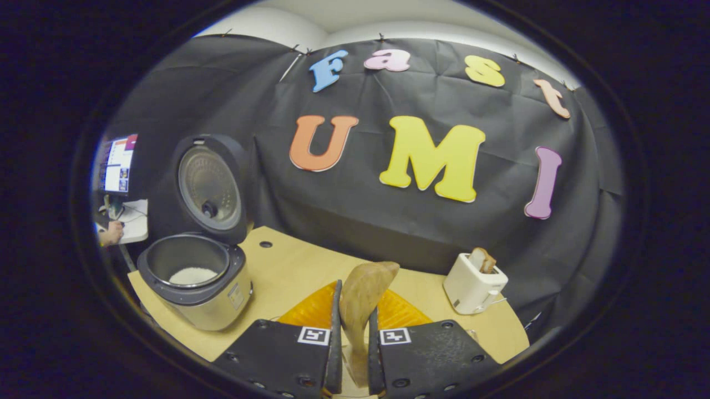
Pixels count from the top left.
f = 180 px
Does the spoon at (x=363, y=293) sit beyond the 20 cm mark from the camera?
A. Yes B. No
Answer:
B
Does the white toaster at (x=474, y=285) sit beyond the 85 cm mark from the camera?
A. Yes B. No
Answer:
B
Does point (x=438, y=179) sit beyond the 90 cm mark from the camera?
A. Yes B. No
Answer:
B
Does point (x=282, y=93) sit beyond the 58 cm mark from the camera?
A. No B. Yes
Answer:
B
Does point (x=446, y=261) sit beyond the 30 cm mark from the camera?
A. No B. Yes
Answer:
B
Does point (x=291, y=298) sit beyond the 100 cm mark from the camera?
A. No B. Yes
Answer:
A
